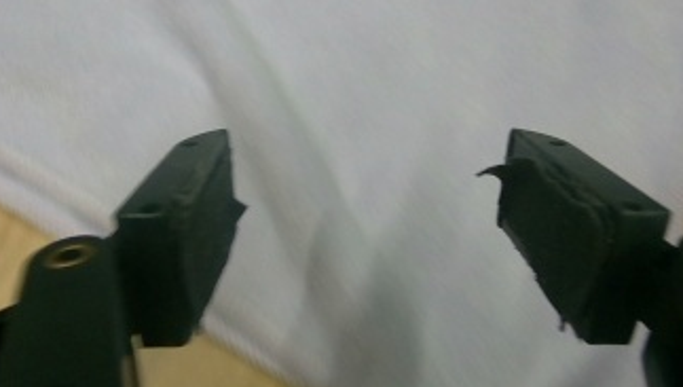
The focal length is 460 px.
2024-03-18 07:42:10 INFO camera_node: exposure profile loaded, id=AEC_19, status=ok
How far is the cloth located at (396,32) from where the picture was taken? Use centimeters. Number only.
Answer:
19.6
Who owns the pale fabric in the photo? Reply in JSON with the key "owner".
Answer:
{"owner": "can't tell from the photo"}
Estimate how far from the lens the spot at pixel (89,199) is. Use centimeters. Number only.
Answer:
15.6
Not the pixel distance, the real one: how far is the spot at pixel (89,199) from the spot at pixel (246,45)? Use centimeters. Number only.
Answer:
8.6
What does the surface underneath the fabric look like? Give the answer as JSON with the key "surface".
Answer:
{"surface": "light tan or yellowish, possibly wood"}
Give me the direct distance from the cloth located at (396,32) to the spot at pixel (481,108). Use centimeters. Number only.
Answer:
5.0
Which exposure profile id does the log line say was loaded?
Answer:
The exposure profile id that was loaded is AEC_19.
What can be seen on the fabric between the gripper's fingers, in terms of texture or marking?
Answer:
Soft folds and creases
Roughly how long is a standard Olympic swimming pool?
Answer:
A standard Olympic swimming pool is 50 metres long.
